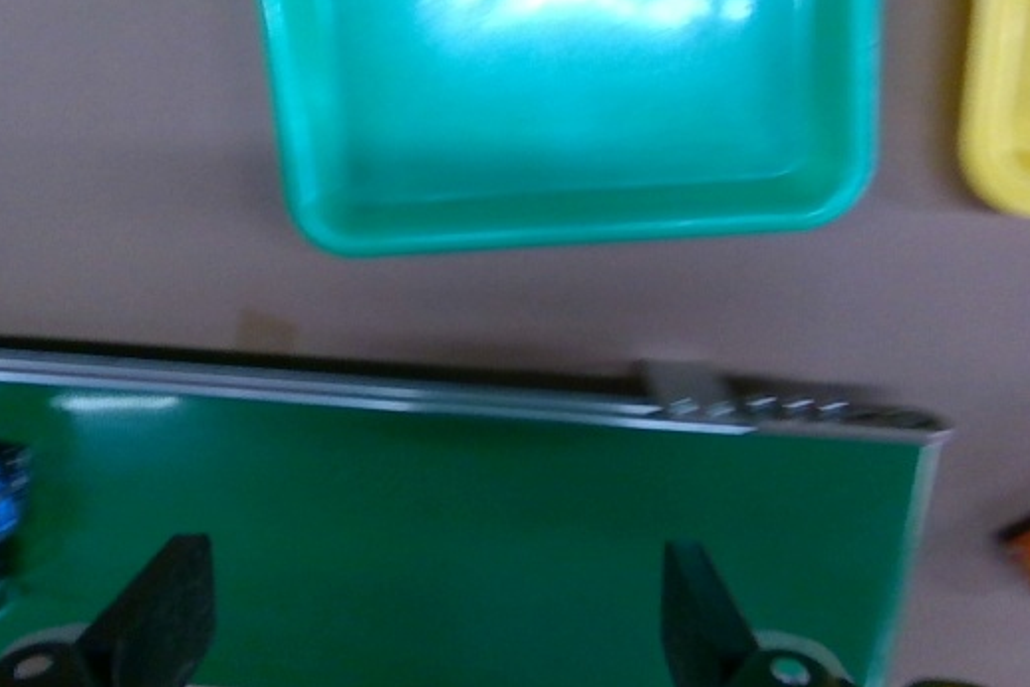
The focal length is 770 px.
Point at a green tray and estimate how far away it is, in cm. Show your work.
Position in the image: (562, 20)
Opposite edges: (264, 27), (878, 27)
Size in the image = 878 - 264 = 614 px
Physical size ≈ 25.3 cm
Depth = focal length · physical size / size in the image = 770 · 25.3 / 614 = 31.7 cm
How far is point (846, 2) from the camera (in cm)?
31.2
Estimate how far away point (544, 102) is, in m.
0.35
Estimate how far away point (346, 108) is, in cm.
35.3
